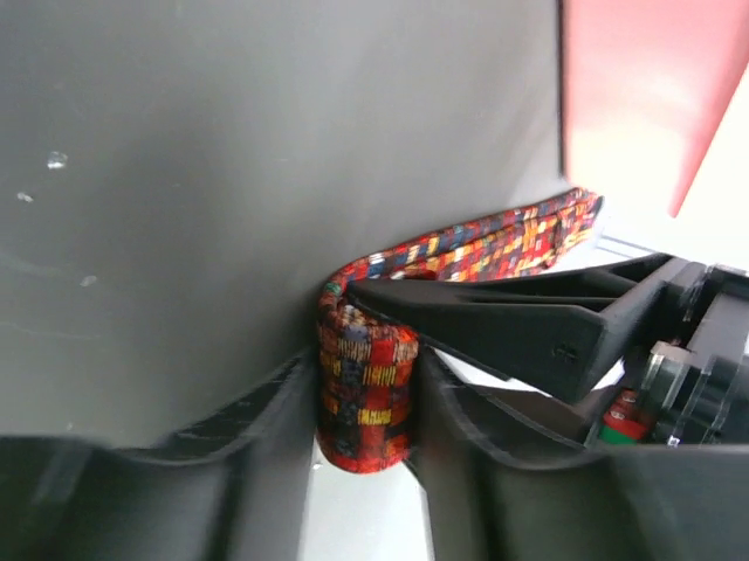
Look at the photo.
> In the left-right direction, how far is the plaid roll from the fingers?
right: 0.002 m
